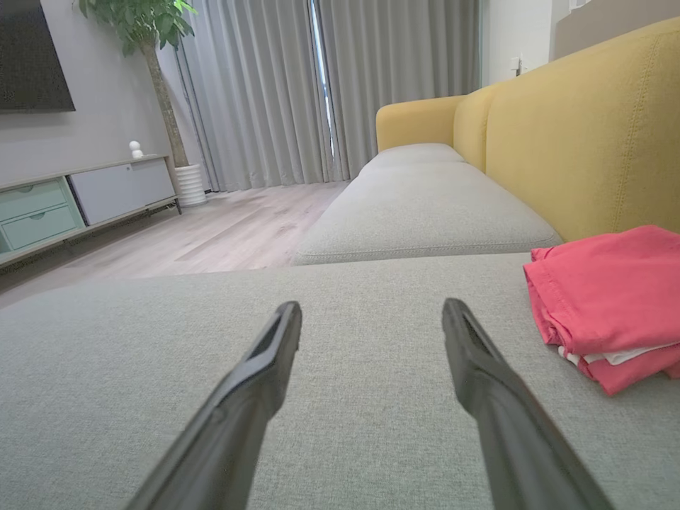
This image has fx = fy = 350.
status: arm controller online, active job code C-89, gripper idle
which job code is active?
C-89
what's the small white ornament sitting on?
the low cabinet
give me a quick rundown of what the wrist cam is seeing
It's a living room seen from just above a grey sofa seat, with two dark gripper fingers in the foreground. The sofa has a yellow backrest, and there's folded reddish-pink fabric at the right. Behind are a wood-look floor, closed grey curtains, a tall plant and a low cabinet below a dark screen.
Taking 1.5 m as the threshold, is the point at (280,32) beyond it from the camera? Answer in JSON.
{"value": true}
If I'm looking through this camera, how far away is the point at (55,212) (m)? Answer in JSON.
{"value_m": 2.07}
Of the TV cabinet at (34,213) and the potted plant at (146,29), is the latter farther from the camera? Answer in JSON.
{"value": true}
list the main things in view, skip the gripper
sofa, folded cloth, curtains, plant, low cabinet, dark wall screen
